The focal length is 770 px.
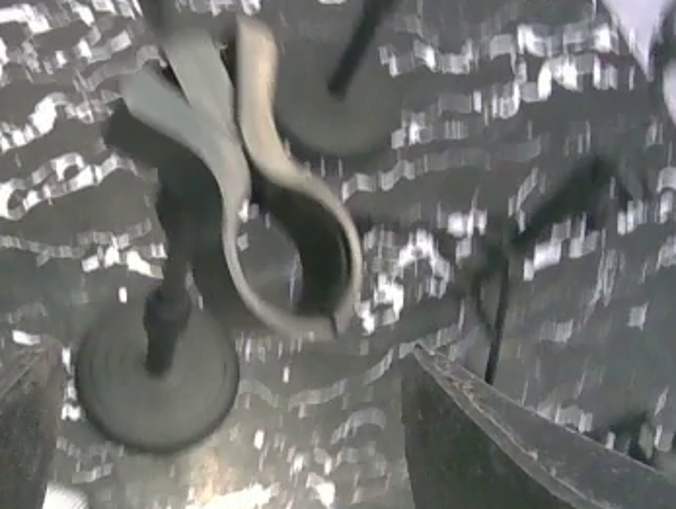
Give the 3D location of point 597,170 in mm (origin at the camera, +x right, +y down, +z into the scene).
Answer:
(135, -44, 423)

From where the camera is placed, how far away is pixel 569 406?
57.7cm

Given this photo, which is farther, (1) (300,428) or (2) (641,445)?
(1) (300,428)

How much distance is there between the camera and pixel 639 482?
87mm

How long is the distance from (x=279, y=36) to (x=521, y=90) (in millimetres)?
215

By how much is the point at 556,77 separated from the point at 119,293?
0.430 metres

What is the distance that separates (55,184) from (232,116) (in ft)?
1.196

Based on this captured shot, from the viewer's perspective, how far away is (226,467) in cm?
49.5

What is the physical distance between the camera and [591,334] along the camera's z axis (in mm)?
606

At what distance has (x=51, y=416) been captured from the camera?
137 mm

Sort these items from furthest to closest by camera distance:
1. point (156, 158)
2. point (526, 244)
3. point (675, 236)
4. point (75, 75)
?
point (675, 236), point (75, 75), point (526, 244), point (156, 158)

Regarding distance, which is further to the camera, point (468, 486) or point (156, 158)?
point (156, 158)

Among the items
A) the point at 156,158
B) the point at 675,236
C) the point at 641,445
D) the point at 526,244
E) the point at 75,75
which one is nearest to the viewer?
the point at 156,158

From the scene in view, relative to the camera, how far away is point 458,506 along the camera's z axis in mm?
114

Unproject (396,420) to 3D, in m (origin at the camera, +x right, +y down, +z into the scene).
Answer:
(0.039, 0.115, 0.539)

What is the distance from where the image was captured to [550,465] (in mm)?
91

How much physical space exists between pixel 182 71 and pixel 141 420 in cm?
32.5

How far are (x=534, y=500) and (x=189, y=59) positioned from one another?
17.4 centimetres

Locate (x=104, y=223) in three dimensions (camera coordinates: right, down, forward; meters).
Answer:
(-0.170, -0.023, 0.541)

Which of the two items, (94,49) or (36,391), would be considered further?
(94,49)

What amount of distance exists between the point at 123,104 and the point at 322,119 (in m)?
0.399

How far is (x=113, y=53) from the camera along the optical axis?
0.601m

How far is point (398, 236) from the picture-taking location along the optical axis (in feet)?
1.962
